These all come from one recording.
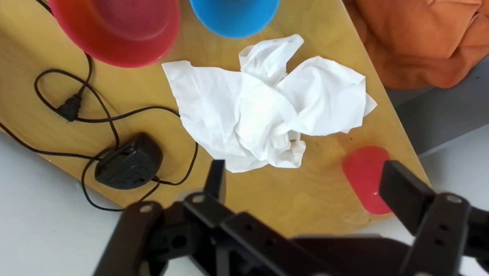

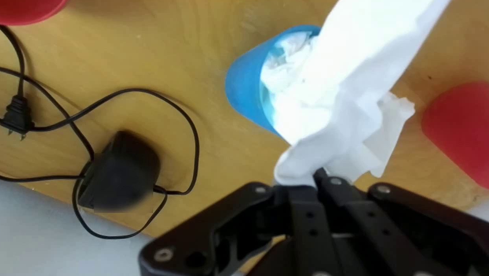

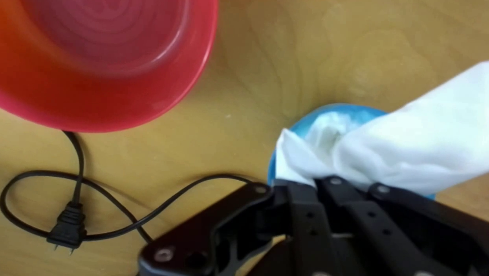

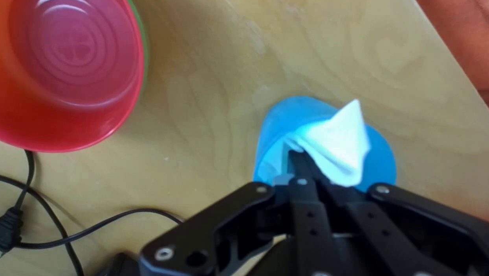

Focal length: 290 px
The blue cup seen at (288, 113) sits 19 centimeters from the camera.
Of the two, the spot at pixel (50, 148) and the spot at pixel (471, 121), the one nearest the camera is the spot at pixel (50, 148).
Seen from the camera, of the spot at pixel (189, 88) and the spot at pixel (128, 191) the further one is the spot at pixel (128, 191).
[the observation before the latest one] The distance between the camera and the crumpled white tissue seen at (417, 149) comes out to 13 centimeters.
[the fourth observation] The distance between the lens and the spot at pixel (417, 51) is 21 centimeters.
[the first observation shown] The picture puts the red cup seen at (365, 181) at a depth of 42 centimeters.
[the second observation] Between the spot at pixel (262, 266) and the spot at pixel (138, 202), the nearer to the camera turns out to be the spot at pixel (262, 266).
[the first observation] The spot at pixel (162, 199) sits 53 centimeters from the camera.
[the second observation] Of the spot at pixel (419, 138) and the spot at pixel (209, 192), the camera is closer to the spot at pixel (419, 138).
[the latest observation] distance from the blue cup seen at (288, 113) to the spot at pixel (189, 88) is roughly 8 centimeters
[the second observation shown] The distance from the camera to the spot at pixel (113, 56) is 26 centimeters.
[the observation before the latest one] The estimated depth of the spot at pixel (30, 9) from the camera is 15 centimeters.
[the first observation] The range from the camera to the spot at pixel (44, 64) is 36 centimeters.
